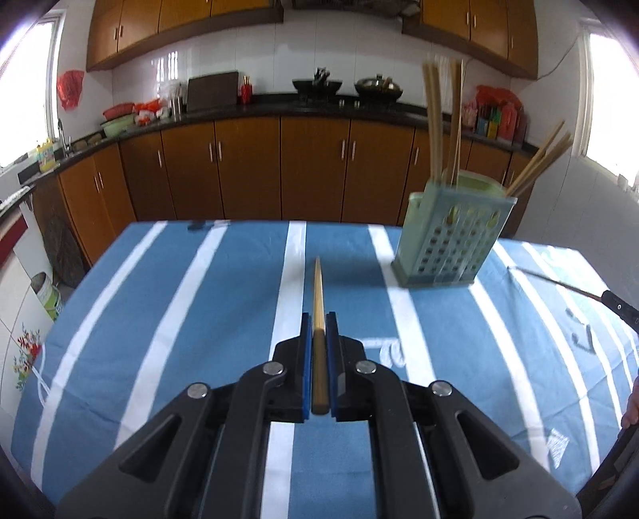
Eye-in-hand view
camera-to-blue striped tablecloth at (200, 319) distance (feet): 0.8
green perforated utensil holder position in the image: (451, 240)
the spot at pixel (303, 361) observed depth (feet): 0.3
